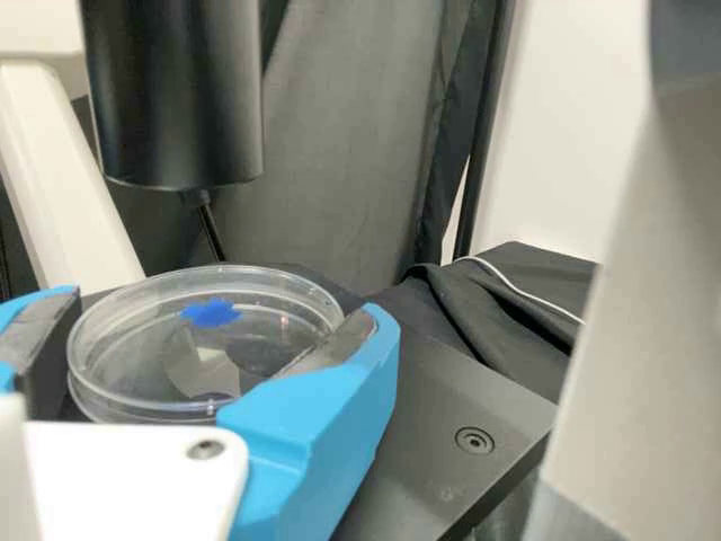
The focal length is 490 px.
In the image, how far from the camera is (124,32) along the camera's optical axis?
116 millimetres

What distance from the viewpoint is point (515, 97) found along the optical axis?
0.823 metres

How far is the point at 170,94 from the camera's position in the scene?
12.2 cm

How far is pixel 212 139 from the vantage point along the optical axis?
129 mm

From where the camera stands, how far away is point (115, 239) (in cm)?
25.5

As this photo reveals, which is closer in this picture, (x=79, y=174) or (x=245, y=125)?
(x=245, y=125)

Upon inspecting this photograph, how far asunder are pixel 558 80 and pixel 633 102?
0.385 ft

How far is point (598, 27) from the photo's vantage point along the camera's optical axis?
2.334ft

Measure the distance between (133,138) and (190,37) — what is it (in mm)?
29

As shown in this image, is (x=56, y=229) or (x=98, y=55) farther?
(x=56, y=229)

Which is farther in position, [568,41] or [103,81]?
[568,41]

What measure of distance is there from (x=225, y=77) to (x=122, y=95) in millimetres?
25

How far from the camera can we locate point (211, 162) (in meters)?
0.130

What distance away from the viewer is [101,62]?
0.121 metres

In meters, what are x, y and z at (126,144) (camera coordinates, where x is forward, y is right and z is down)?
(0.127, -0.061, -0.032)

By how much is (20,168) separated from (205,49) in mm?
193

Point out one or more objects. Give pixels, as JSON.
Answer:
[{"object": "round fitting", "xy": [475, 440]}, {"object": "clear petri dish", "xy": [136, 356]}]

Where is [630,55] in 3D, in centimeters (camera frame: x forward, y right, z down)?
(69.4, 37.0, -30.0)
